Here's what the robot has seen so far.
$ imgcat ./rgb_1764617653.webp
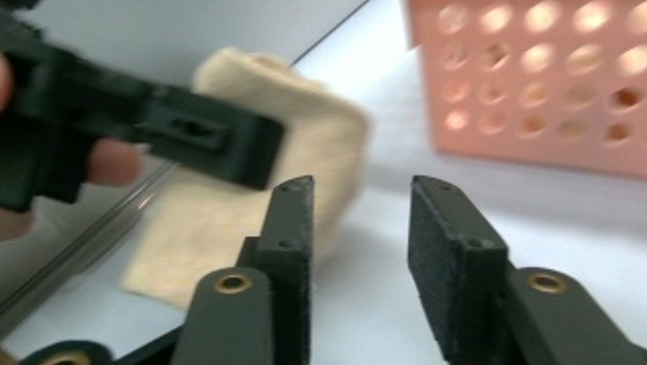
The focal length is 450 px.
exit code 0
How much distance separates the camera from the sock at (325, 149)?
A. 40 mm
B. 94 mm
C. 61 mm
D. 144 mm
D. 144 mm
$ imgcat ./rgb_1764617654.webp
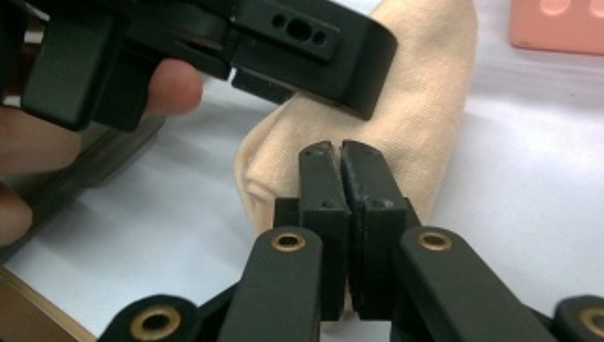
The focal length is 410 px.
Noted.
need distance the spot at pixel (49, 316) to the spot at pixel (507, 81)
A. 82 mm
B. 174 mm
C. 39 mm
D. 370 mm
B. 174 mm
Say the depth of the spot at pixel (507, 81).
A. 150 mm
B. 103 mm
A. 150 mm
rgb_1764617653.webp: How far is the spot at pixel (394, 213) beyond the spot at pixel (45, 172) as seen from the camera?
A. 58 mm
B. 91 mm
A. 58 mm
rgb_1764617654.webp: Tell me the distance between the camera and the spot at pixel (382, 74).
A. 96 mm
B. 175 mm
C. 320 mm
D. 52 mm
A. 96 mm
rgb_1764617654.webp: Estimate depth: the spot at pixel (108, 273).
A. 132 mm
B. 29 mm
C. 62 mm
A. 132 mm
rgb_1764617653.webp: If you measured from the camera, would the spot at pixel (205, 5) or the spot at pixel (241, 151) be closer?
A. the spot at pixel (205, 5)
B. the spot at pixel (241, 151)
B. the spot at pixel (241, 151)
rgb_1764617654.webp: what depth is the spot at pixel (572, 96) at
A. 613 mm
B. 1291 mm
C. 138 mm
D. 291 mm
C. 138 mm
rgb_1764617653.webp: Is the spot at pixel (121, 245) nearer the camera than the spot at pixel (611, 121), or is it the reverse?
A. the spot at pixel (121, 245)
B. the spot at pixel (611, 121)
B. the spot at pixel (611, 121)
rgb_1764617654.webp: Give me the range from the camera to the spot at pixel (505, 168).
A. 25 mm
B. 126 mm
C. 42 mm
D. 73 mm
B. 126 mm
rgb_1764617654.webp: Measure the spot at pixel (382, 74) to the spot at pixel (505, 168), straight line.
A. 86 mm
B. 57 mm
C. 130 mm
B. 57 mm
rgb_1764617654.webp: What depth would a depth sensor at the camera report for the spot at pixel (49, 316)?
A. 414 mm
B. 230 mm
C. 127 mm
C. 127 mm
